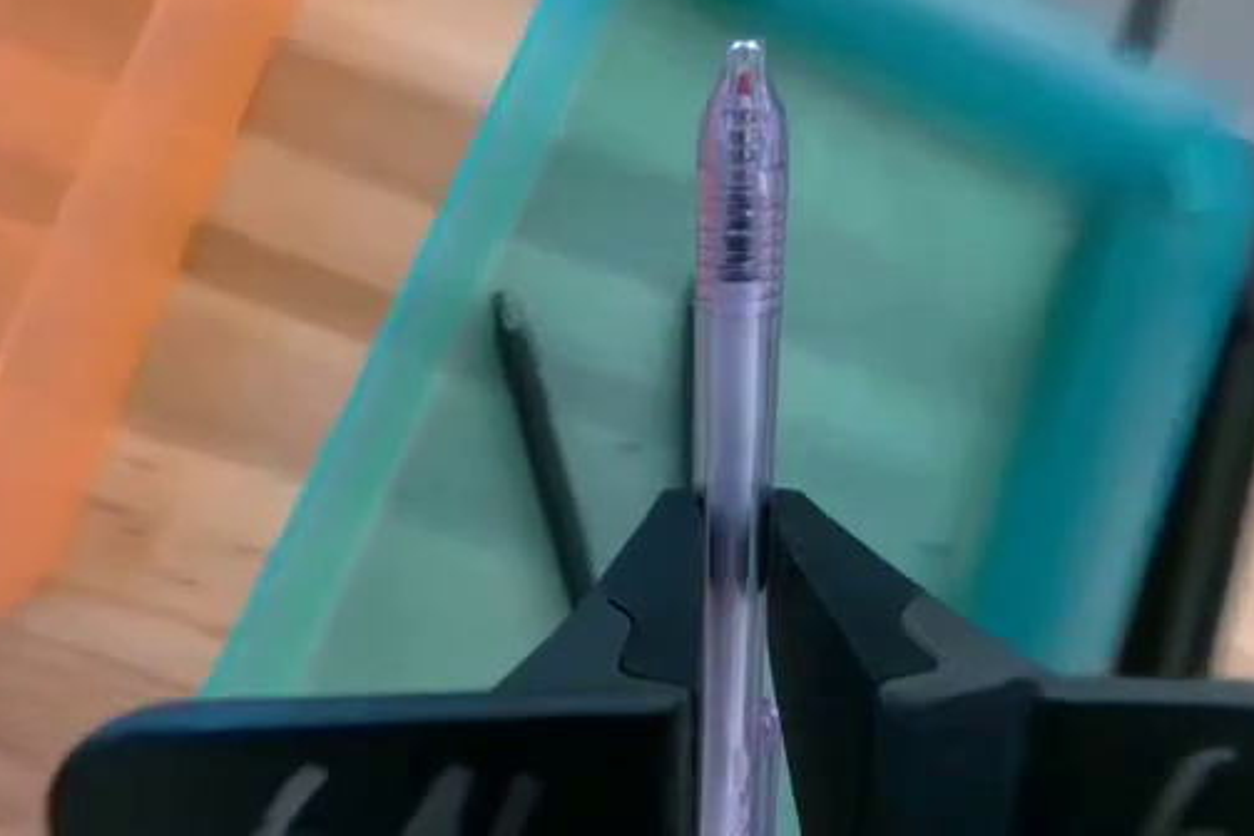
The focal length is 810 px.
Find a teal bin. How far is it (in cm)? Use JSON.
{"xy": [1031, 187], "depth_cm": 27.3}
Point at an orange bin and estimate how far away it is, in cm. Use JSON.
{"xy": [63, 55], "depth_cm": 22.1}
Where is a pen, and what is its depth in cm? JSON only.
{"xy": [732, 349], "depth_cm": 9.6}
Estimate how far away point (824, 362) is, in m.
0.257
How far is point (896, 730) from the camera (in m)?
0.062
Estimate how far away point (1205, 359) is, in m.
0.267
